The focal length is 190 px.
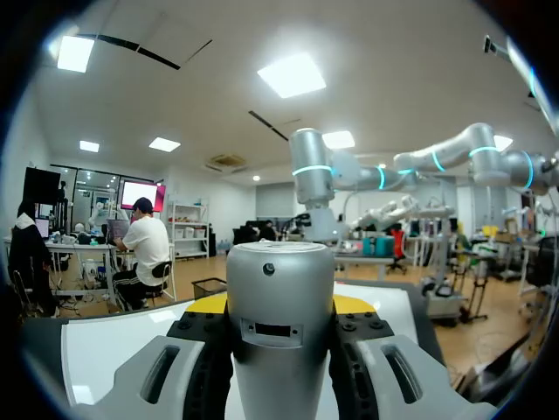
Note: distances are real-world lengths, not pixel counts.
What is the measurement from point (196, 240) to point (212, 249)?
0.623m

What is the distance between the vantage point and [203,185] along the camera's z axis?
5126 mm

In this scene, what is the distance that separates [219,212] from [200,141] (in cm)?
272.1

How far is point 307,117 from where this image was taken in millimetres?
2541

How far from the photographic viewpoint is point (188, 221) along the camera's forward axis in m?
4.525

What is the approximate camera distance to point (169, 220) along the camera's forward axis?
13.862 ft

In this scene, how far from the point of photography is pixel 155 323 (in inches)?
11.69

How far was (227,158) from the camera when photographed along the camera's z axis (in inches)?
165.84

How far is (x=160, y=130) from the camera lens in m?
2.546

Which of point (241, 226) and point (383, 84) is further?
point (241, 226)

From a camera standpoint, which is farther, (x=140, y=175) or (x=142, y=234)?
(x=140, y=175)

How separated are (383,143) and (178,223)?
5049 millimetres

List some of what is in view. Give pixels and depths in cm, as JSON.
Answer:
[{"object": "probe", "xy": [279, 323], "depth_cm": 6.8}]

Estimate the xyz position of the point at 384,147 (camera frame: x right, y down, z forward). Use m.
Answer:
(2.076, -1.426, 3.231)

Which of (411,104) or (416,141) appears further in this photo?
(416,141)

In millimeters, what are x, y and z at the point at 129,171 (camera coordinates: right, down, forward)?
(-4556, -1342, 3927)

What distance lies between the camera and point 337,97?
78.31 inches

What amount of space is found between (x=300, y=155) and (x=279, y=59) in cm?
174.5
